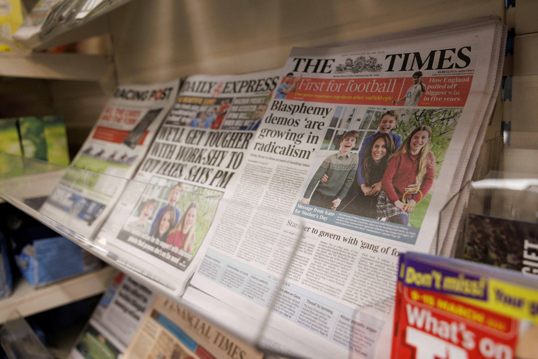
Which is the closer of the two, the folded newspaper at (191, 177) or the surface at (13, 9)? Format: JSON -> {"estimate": "folded newspaper at (191, 177)"}
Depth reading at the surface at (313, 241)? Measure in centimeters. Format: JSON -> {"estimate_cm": 37.7}
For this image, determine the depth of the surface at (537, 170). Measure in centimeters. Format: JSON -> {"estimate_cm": 34.2}
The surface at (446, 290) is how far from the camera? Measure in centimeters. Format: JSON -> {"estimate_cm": 22.2}
